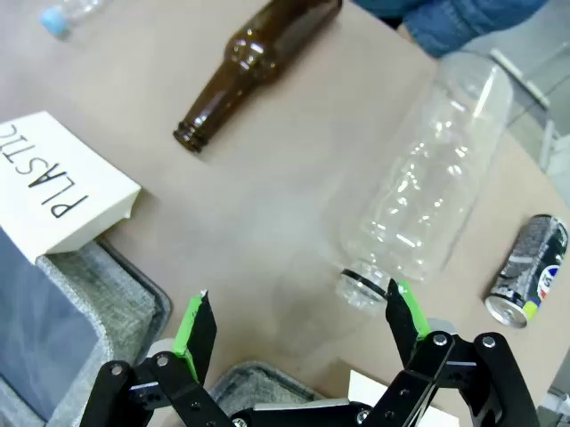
Can you tell how far the spot at pixel (223, 129) is from the camera? -> About 256 millimeters.
The spot at pixel (124, 17) — depth? -> Approximately 256 millimeters.
the depth at the spot at pixel (303, 252)? -> That's 254 millimeters.
